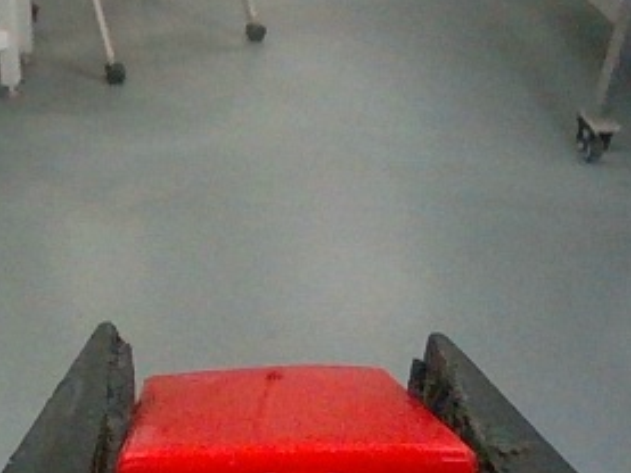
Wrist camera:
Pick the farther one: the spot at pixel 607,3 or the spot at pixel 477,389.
the spot at pixel 607,3
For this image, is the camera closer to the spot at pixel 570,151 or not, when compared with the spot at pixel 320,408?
no
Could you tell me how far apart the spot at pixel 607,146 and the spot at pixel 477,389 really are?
2.28 m
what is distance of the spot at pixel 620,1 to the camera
2.10 m
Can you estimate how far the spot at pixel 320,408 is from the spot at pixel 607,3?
2.24 m
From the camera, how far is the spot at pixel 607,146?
2.26 m
